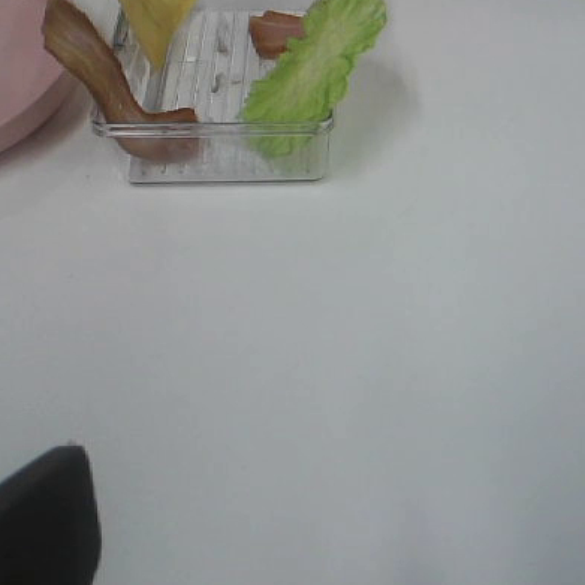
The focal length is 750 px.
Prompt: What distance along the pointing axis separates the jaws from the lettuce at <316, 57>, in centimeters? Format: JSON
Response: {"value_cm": 35.7}

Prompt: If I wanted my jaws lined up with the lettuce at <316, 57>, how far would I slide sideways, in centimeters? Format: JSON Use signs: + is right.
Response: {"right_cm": -2.3}

